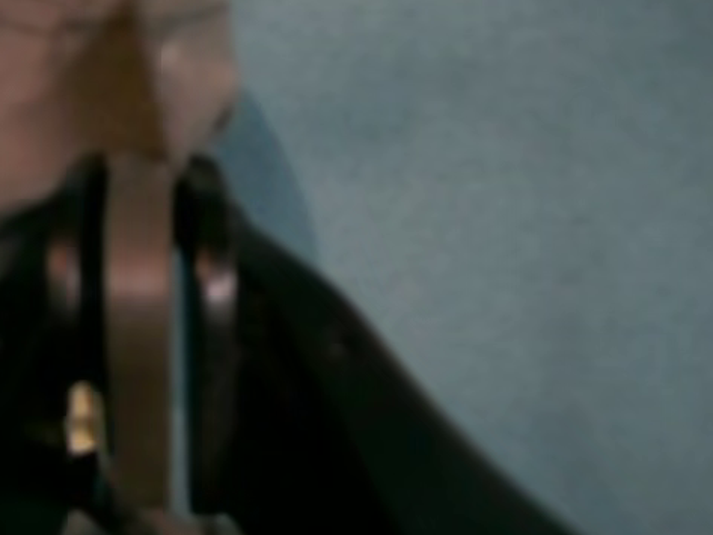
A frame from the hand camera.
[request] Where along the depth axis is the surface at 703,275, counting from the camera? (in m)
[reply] 0.156 meters
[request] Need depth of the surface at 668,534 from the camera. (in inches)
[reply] 6.3 inches
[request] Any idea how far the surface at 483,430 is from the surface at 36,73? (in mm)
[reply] 109 millimeters
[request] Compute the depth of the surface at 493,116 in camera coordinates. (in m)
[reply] 0.159 meters
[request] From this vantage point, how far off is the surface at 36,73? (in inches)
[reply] 6.0 inches
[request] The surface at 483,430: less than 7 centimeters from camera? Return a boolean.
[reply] False
